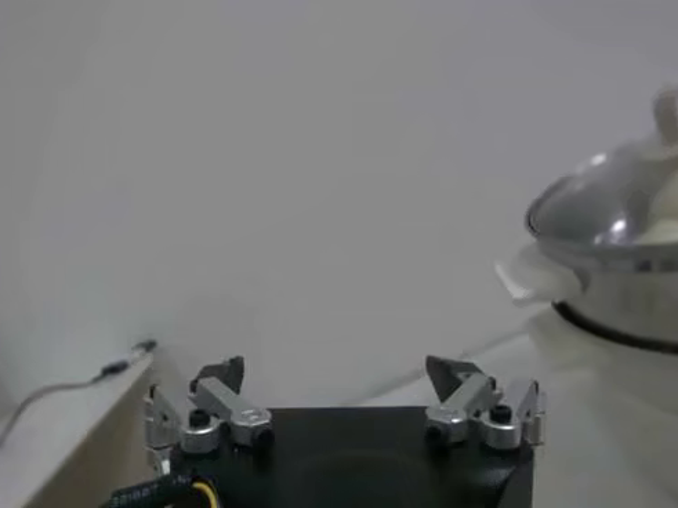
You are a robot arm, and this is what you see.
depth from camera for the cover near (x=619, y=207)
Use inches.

16.7in.

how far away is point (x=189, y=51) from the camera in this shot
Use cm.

58.9cm.

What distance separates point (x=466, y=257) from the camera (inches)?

25.3in.

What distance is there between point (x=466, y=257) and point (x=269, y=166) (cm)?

29.9cm.

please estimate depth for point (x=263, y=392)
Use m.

0.687m.

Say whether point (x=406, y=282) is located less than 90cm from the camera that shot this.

Yes.

